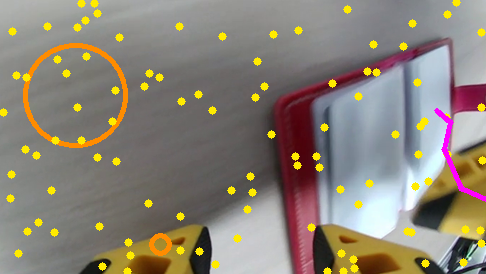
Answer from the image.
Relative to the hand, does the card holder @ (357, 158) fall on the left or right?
Right.
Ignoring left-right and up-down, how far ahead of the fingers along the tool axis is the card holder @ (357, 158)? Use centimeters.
Approximately 4.8 cm.
